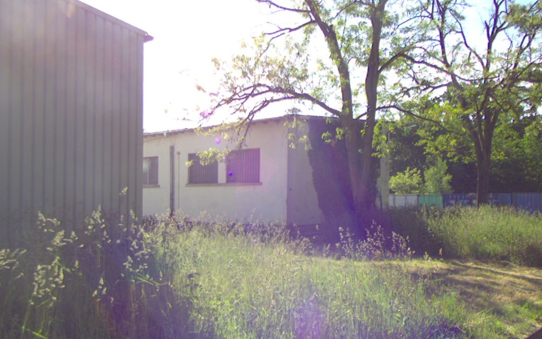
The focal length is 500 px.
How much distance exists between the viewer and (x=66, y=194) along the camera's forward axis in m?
7.99

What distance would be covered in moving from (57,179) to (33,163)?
0.45 metres

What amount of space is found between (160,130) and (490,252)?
580 inches

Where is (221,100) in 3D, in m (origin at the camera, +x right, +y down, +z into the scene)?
(-1.64, -2.15, 16.54)

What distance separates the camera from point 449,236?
595 inches

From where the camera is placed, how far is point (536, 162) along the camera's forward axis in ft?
223

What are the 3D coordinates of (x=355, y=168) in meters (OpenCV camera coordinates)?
(3.01, -0.03, 18.51)

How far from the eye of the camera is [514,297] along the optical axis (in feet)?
27.6

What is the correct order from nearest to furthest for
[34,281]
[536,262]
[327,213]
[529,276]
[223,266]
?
[34,281]
[223,266]
[529,276]
[536,262]
[327,213]

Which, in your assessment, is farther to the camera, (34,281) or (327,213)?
(327,213)

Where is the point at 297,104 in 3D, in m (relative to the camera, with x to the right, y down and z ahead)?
(0.82, -1.97, 16.33)

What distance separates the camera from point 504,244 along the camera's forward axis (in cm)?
1409

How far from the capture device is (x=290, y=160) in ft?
63.6

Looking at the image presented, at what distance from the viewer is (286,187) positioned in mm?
19284

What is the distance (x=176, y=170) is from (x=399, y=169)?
5213 centimetres

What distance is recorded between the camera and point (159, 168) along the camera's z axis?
2344 cm

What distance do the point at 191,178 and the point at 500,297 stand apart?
1584 centimetres

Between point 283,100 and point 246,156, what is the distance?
5.71 metres

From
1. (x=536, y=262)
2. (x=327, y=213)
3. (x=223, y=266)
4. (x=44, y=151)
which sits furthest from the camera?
(x=327, y=213)

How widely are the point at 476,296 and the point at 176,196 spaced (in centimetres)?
1629

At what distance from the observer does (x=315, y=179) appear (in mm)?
20858

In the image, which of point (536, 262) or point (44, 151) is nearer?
point (44, 151)

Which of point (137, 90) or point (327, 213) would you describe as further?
point (327, 213)
